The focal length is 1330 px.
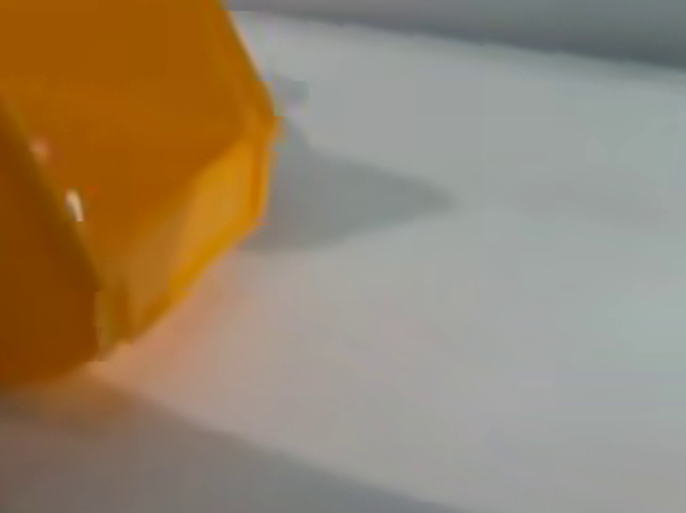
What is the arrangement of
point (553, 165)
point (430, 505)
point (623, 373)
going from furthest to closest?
1. point (553, 165)
2. point (623, 373)
3. point (430, 505)

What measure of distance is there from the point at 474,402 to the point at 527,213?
0.544 ft

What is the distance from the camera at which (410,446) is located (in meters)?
0.43

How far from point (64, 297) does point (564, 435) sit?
0.557ft

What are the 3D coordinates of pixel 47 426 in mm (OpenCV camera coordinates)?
(-95, 55, 433)

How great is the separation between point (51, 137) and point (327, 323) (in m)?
0.13

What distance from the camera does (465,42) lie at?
2.712 ft

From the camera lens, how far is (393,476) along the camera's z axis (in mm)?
418

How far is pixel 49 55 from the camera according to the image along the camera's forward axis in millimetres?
517

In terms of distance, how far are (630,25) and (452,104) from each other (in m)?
0.14

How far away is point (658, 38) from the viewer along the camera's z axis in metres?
0.79

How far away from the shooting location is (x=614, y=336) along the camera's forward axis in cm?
50.8

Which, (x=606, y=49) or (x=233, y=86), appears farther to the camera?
(x=606, y=49)

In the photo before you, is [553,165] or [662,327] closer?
[662,327]

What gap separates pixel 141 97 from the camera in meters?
0.51

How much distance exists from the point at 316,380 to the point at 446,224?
147 mm

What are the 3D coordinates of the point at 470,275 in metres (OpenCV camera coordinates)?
(0.052, 0.008, 0.548)

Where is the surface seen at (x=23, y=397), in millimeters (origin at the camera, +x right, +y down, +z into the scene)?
(-106, 47, 448)

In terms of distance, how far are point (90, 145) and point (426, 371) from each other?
0.15 m

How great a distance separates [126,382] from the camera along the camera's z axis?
46.0cm

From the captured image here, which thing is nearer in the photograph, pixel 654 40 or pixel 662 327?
pixel 662 327

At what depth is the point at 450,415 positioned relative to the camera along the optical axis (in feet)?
1.48

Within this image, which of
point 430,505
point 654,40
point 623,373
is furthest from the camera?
point 654,40
